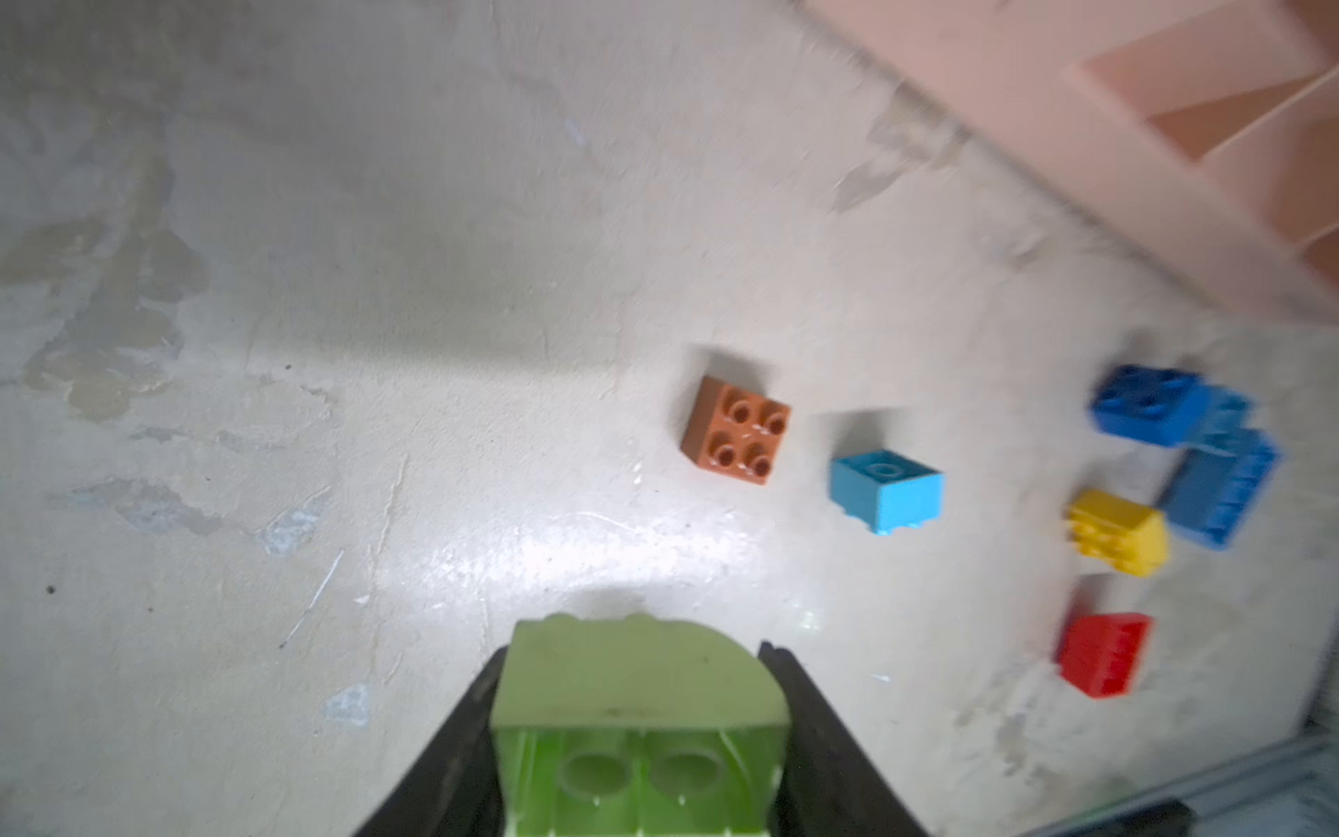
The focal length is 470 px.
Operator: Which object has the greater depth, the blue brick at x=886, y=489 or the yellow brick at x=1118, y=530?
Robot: The yellow brick
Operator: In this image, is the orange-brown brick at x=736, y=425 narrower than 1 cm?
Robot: No
